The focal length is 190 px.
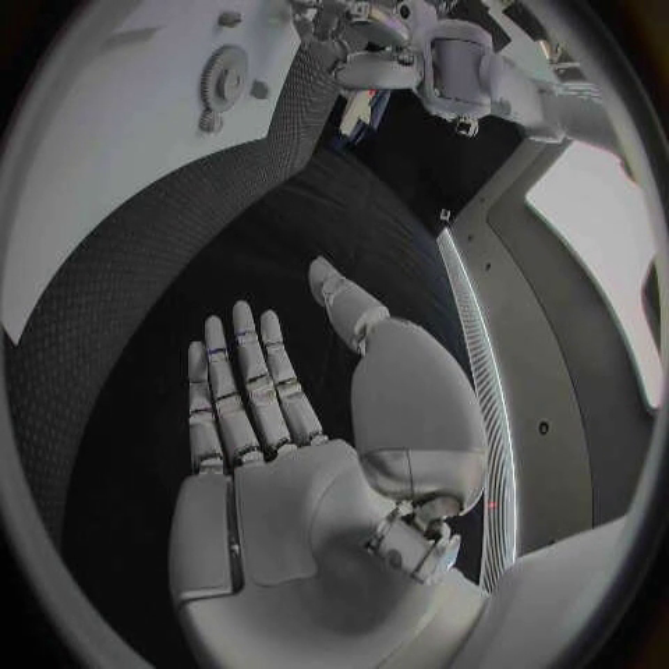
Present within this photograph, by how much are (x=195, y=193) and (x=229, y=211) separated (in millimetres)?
120

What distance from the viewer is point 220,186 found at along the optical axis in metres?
0.23

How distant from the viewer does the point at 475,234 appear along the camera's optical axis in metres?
1.84

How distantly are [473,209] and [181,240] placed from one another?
3140mm

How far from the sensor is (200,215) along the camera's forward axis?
215 mm

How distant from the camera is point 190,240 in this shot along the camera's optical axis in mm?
222

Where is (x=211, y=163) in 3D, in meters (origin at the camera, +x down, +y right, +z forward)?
(-0.176, -0.151, 0.176)

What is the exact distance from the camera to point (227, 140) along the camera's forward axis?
17.4cm

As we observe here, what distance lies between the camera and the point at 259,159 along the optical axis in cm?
28.7

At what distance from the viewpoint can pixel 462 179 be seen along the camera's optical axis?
6.366ft

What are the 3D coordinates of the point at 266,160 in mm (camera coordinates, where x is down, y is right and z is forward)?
(-287, -128, 315)

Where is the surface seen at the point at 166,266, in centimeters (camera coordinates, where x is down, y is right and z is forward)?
(-7.3, -22.1, 19.3)

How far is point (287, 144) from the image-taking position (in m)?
0.35

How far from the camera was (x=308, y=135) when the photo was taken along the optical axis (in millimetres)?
427

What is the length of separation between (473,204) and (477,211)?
0.603 ft

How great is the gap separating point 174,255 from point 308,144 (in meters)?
0.50

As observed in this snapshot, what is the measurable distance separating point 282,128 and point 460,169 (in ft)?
9.61

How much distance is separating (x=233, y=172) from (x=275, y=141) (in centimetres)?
12.5
